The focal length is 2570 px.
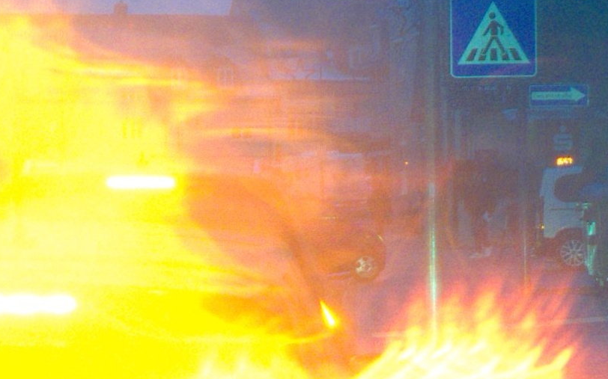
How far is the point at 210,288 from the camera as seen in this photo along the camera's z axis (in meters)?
4.90

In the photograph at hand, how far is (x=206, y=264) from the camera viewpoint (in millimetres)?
5197

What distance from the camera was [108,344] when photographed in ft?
15.5

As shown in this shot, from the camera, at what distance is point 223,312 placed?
15.9 ft

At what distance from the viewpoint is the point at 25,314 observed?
4.70 meters

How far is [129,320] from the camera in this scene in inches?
187

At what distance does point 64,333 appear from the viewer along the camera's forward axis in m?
4.68

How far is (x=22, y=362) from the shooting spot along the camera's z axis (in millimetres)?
4640

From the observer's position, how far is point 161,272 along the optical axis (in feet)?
16.5

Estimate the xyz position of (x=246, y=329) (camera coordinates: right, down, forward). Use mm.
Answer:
(-107, 259, 4775)
